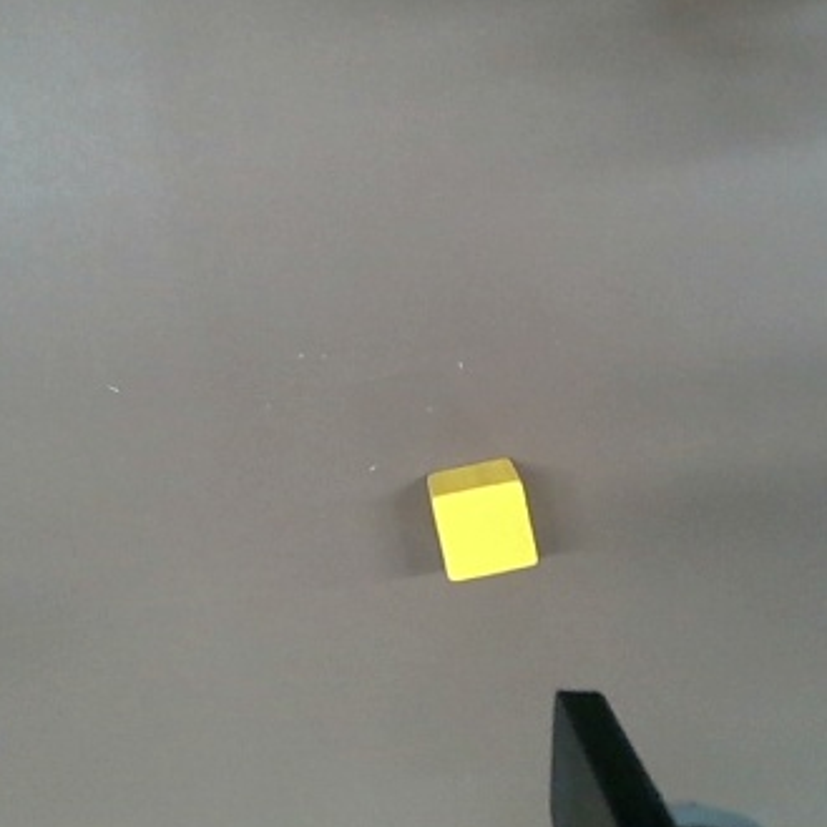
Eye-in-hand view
> What gripper opening do I need for the block? A rough figure will do. Reply in plain English.
Around 51 millimeters across.
> Depth reading at the block? A rough figure will do. Reply in plain English.
It's 519 millimeters away.
